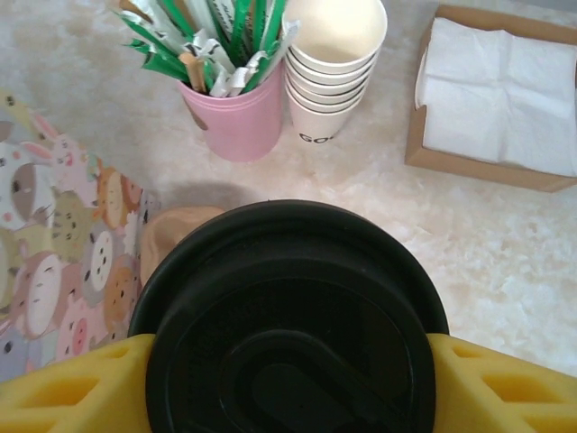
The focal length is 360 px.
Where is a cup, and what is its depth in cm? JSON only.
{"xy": [241, 125], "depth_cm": 36.9}
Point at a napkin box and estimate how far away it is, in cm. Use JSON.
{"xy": [421, 157], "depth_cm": 44.7}
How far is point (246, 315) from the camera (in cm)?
8.1
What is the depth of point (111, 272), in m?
0.320
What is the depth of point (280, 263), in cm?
7.6
